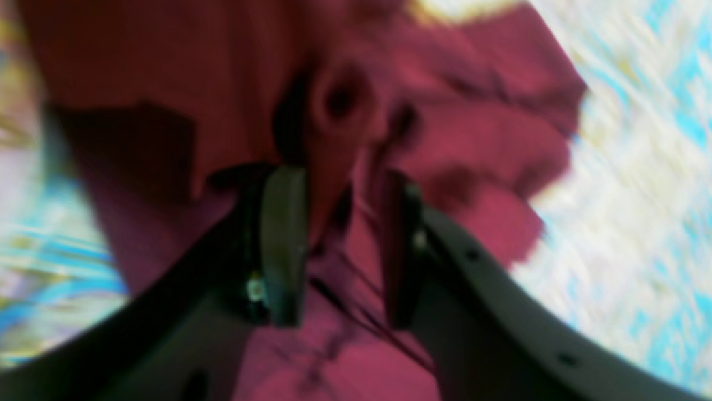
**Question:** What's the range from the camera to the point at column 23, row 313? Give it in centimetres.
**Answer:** 13.2 cm

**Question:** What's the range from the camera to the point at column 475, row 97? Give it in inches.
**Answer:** 6.6 in

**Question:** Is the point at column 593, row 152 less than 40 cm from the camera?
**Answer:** Yes

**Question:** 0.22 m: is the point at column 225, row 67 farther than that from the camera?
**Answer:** No

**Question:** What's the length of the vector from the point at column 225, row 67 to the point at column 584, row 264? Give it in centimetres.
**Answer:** 24.5 cm

